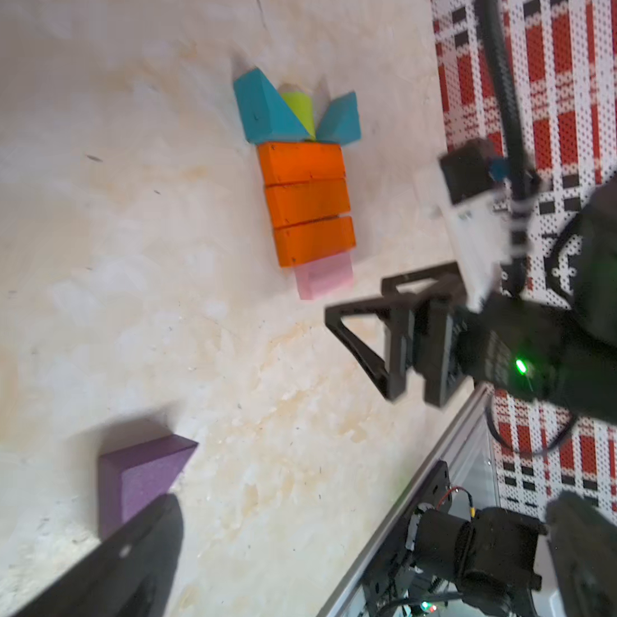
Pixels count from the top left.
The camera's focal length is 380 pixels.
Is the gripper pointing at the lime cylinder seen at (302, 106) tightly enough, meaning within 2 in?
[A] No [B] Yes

[A] No

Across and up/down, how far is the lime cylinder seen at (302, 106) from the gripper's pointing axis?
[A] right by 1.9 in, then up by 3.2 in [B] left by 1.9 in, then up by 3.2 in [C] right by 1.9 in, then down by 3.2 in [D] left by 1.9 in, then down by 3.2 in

[B] left by 1.9 in, then up by 3.2 in

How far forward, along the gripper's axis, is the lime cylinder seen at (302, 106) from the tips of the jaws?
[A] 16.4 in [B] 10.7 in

[B] 10.7 in

